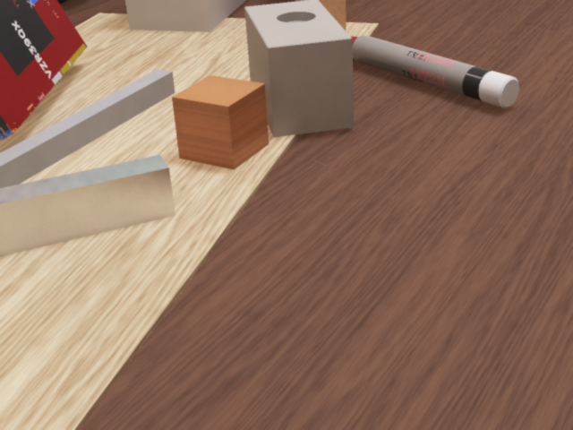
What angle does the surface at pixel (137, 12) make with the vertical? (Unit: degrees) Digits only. 0
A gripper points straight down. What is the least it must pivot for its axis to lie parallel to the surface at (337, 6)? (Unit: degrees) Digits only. 0
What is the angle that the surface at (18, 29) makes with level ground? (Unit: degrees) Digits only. 65
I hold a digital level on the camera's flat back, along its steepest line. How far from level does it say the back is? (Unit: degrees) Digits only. 61
